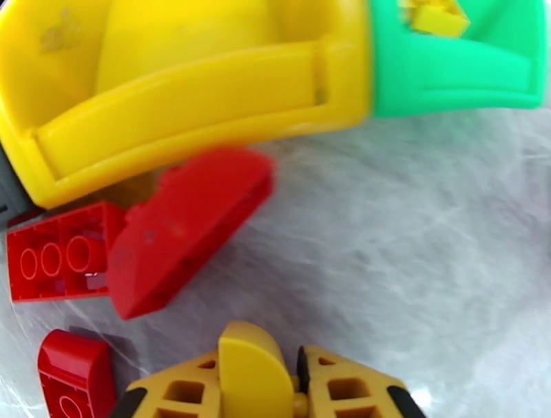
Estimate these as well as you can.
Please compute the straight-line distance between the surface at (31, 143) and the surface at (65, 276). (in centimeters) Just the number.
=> 5.0
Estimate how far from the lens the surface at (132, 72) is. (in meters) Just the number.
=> 0.117
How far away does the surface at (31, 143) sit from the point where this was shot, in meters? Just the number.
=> 0.065
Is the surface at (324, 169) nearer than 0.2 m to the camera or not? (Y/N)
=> Y
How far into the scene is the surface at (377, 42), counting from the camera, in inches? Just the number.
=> 2.6
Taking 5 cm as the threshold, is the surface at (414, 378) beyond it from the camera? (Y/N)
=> Y
